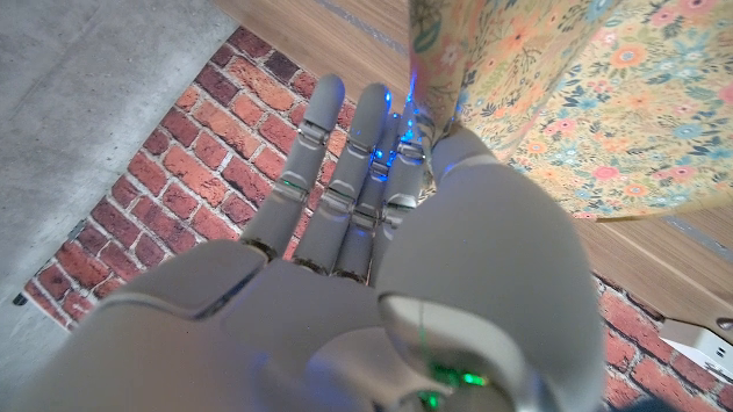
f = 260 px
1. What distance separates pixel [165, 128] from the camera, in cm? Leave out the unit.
70
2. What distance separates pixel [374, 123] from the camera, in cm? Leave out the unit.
13
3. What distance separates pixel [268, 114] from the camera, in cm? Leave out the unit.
68
